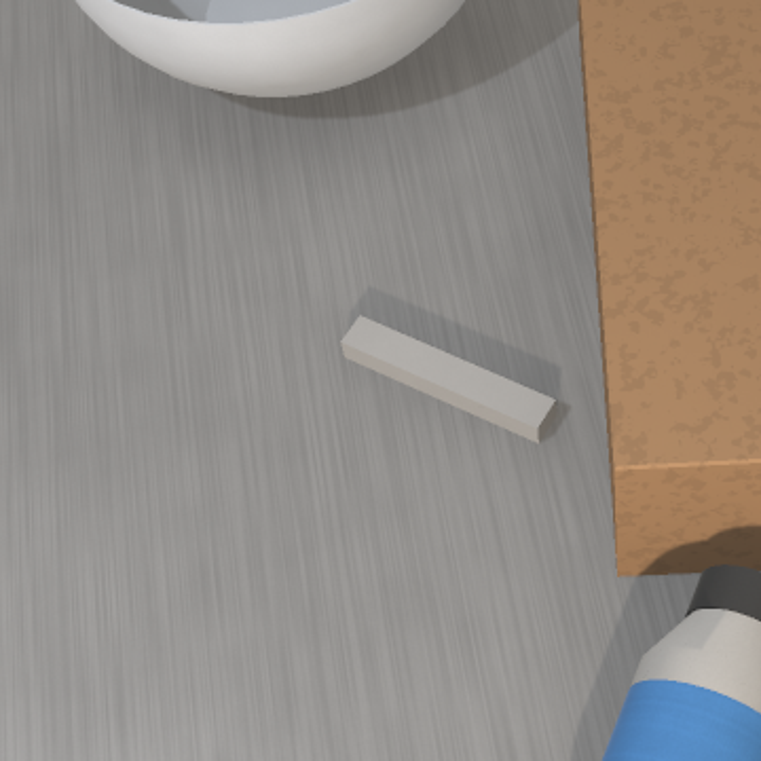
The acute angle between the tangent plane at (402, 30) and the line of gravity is 17°.
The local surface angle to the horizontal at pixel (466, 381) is 1°.
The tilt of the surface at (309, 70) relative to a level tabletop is 69°.
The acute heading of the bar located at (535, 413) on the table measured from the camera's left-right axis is 32°.
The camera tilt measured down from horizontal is 56°.
